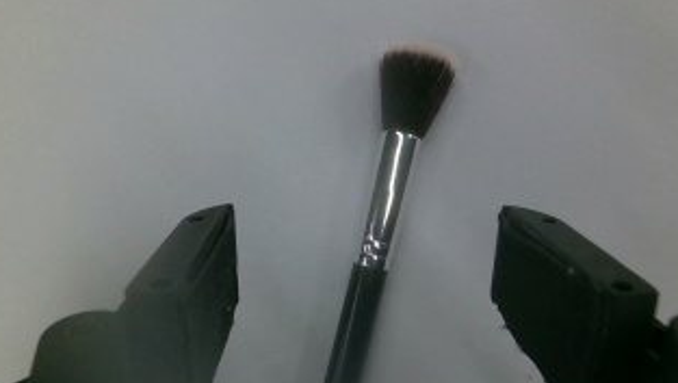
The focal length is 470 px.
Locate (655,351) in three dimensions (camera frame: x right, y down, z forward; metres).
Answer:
(0.046, 0.023, 0.069)

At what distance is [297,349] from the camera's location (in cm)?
16.2

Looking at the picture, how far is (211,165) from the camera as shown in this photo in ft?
0.57

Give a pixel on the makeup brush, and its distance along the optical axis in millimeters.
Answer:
(382, 234), 157 millimeters

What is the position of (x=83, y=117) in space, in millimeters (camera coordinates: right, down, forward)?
(-100, -29, 181)

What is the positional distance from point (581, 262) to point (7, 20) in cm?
22.3

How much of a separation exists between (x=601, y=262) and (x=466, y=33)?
4.48 inches

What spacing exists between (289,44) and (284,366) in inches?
4.60

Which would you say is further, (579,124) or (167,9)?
(167,9)

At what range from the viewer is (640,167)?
158mm

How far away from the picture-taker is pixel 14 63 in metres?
0.19

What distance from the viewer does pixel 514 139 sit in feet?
0.54

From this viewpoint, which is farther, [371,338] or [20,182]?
[20,182]

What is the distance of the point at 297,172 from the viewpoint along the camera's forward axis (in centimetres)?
17.0

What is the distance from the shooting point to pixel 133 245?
6.82 inches

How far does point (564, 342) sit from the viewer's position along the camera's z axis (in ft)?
0.26

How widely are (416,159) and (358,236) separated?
0.03 meters

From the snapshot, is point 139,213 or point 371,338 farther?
point 139,213
